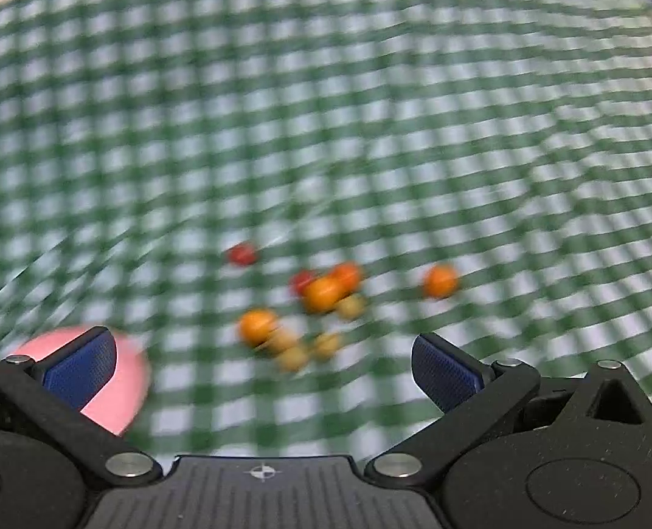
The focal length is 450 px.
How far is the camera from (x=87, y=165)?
0.643 metres

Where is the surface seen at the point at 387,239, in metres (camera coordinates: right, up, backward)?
(0.084, 0.033, -0.620)

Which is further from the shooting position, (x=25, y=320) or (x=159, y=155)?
(x=159, y=155)

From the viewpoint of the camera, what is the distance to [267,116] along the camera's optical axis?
689mm

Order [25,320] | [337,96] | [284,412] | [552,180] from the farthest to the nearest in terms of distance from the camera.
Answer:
[337,96] > [552,180] > [25,320] > [284,412]

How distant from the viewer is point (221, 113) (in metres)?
0.686

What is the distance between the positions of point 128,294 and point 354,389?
320 mm

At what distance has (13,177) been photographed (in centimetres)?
60.1

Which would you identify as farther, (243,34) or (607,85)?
(607,85)

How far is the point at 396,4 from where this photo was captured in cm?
70.0

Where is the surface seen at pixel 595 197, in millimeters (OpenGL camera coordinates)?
(419, 92, -608)

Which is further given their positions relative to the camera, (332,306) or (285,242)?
(285,242)

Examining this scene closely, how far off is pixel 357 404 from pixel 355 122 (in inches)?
17.35

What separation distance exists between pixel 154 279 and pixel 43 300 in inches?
6.60

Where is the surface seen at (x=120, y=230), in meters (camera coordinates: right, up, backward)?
(-0.313, 0.049, -0.646)

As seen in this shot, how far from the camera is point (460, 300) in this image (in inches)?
20.47

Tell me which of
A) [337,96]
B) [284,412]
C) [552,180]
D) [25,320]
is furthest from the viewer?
[337,96]

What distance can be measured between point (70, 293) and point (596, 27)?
1142 millimetres

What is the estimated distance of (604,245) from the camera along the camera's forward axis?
56.4 cm

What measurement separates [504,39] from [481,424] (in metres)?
0.858

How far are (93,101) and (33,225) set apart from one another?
8.91 inches

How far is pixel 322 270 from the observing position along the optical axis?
0.588 metres

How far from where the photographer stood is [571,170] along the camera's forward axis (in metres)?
0.643
